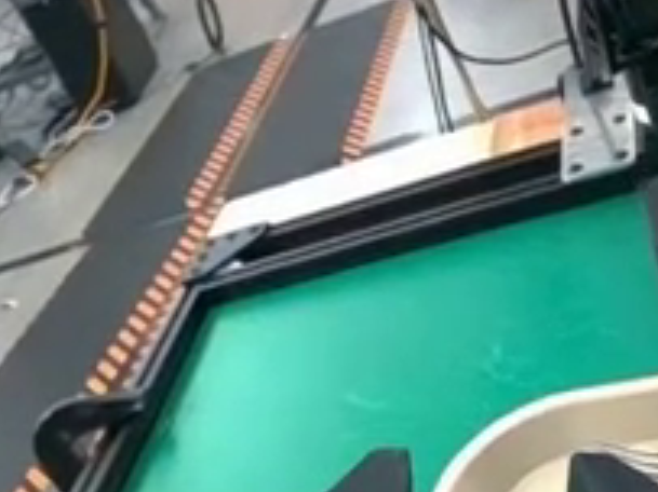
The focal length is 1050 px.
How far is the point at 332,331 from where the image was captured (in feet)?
2.55

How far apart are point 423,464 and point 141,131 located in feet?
14.81

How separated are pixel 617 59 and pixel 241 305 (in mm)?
360

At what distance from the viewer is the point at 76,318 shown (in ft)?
11.70

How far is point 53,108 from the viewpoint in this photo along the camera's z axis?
5738mm

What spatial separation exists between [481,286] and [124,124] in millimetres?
4554

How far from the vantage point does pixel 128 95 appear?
18.264ft

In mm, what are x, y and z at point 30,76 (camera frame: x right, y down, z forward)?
(-1591, -904, 5819)

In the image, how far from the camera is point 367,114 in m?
3.95

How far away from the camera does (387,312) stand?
2.515ft

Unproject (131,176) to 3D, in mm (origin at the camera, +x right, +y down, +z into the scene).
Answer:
(-827, -286, 4528)

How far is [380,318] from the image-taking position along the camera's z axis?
765 mm

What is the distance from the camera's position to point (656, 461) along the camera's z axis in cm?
50.8

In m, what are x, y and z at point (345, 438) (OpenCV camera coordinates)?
(0.011, 0.123, 0.661)

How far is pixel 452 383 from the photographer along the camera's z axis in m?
0.66

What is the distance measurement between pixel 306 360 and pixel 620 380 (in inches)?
9.83

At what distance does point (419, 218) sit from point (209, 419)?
234mm
